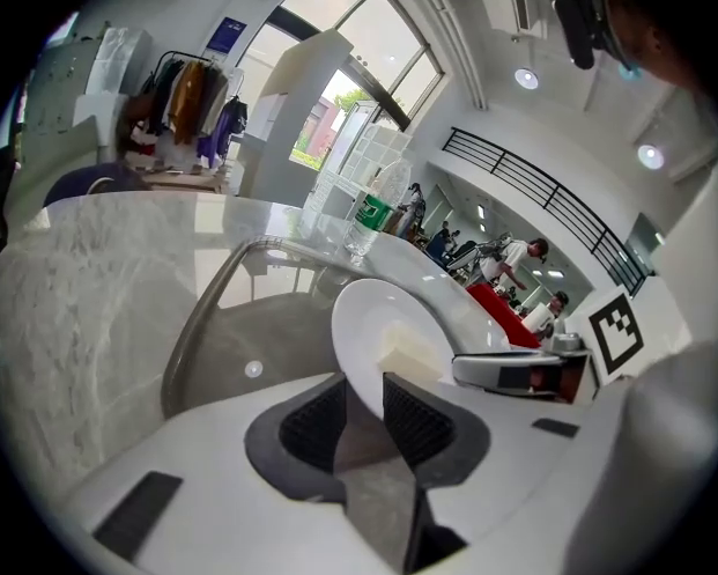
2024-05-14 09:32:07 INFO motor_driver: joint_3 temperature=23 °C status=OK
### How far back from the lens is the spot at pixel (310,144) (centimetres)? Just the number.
284.3

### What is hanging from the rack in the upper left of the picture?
Those are clothes, including a brown garment and a purple one.

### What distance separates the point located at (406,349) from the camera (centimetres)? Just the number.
14.3

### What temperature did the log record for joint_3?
The log recorded 23 °C for joint_3.

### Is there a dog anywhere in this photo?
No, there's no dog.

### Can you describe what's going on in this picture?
A fisheye view past dark gripper jaws shows a tabletop with a tray, a white plate and a clear bottle, in a bright, high-ceilinged room with people working in the background.

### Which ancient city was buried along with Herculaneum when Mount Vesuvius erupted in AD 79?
Pompeii

